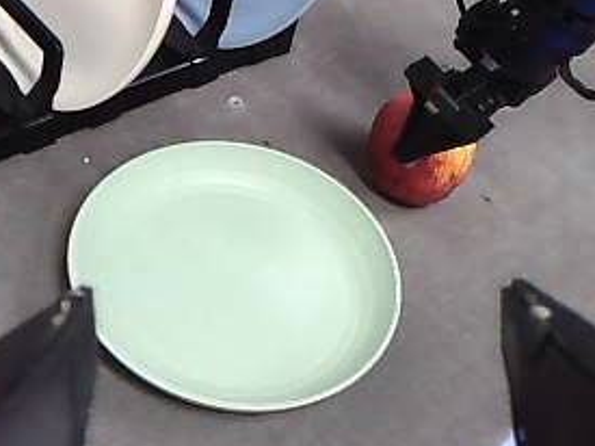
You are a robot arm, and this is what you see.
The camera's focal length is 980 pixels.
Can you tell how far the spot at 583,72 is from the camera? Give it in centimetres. Roughly 84.6 centimeters.
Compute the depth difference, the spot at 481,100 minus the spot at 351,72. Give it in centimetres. Just about -17.8 centimeters.
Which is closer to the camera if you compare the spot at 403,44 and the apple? The apple is closest.
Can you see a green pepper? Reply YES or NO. NO.
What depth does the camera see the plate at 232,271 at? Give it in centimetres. It's roughly 61.1 centimeters from the lens.
